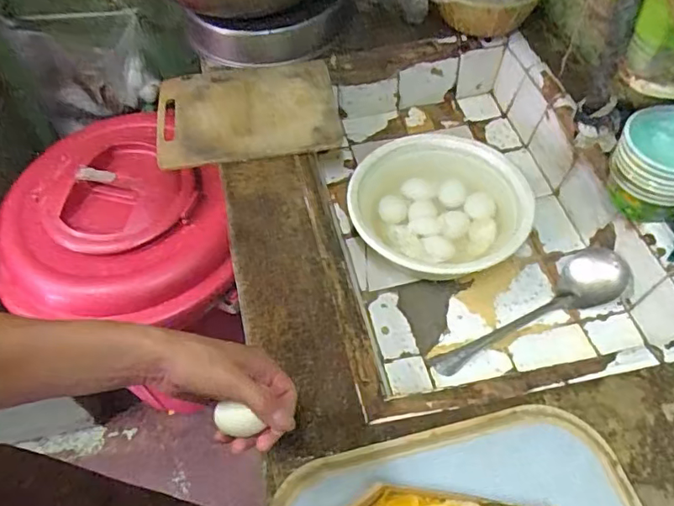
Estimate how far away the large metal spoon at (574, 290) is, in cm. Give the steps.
Edges: (428, 362), (629, 267)
Actual size across the view ≈ 29.9 cm
Size in the image = sqrt((629 - 428)^2 + (362 - 267)^2) = 222 px
Focal length ≈ 540 px
Distance from the camera = focal length * actual size / size in the image = 540 * 29.9 / 222 = 72.7 cm
